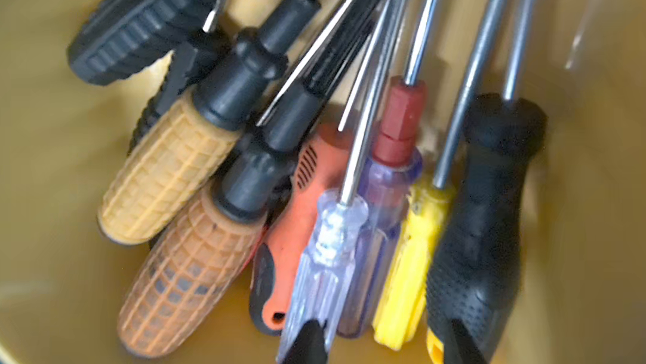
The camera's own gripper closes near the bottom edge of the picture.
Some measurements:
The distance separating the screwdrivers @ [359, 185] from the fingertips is 47 mm.
